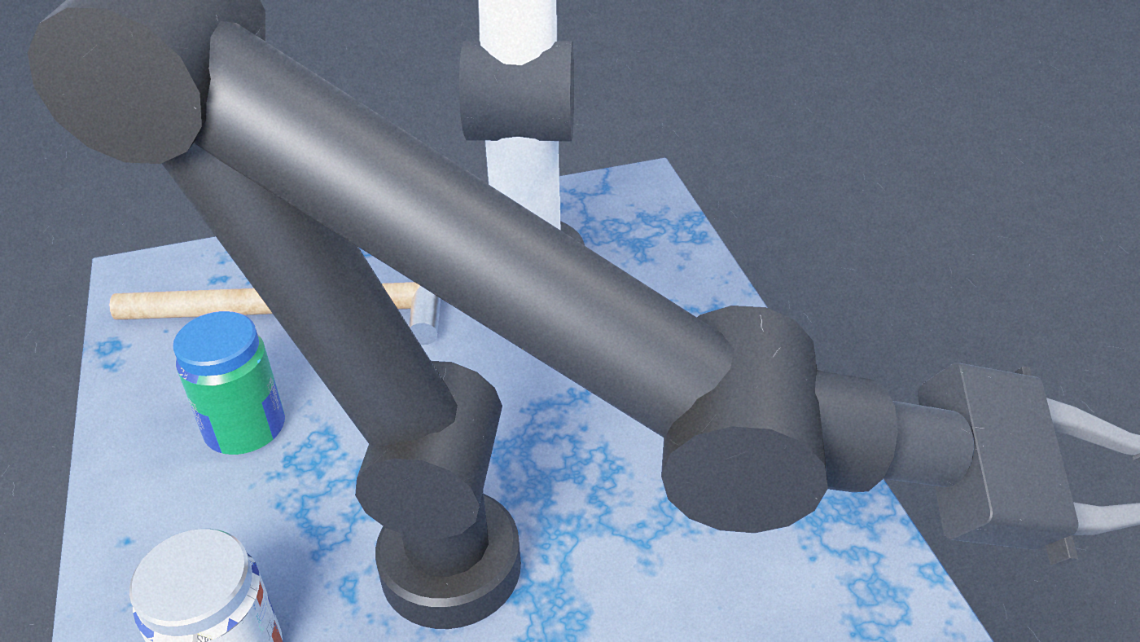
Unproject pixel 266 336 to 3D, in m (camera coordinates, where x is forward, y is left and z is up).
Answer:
(0.932, 0.280, -0.015)

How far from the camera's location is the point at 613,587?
72.3 cm

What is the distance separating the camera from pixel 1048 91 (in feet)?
8.699

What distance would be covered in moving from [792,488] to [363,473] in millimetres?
264

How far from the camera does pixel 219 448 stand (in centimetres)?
81.4

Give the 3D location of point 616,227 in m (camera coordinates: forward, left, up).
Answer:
(1.050, -0.048, 0.097)

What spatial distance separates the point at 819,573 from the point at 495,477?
0.843 ft

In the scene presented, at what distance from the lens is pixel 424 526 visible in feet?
2.083

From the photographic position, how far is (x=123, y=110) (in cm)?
45.4

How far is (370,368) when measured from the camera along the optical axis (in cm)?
57.0

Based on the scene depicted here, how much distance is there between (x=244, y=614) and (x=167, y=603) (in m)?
0.046

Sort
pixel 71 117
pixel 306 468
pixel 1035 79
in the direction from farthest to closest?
pixel 1035 79, pixel 306 468, pixel 71 117

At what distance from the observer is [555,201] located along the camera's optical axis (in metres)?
0.921

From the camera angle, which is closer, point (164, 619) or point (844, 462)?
point (844, 462)

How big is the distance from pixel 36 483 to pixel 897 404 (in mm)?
1618

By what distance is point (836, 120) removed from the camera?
2.561 m

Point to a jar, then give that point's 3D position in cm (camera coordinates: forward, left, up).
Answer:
(229, 382), at (76.7, 25.9, -4.7)

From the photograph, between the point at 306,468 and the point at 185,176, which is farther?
the point at 306,468
